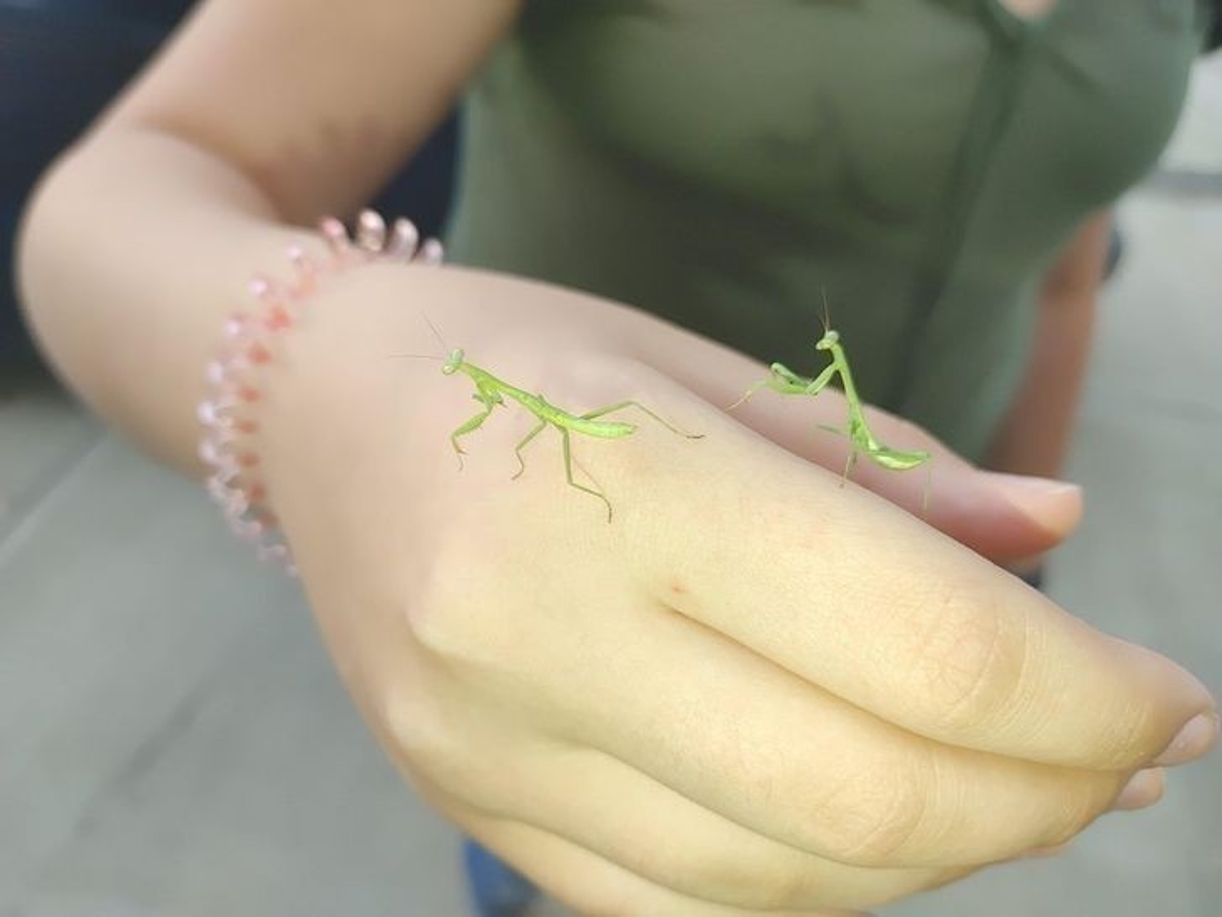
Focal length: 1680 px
**Question:** Quick question, how long is the beaded bracelet? Roughly is fine.
**Answer:** 6 cm.

**Question:** The praying mantis located at (544, 417), length end to end? Roughly is fine.
**Answer:** Maybe 4 cm.

**Question:** Work out how far the beaded bracelet is from the camera's viewpoint. Roughly is fine.
**Answer:** Roughly 30 cm.

**Question:** How far is it from the praying mantis located at (544, 417) over to the beaded bracelet located at (257, 358)? Roughly is fine.
**Answer:** Roughly 7 cm in a straight line.

**Question:** Tell me the distance from the viewpoint to the praying mantis located at (544, 417). Roughly is fine.
**Answer:** Looks like 26 cm.

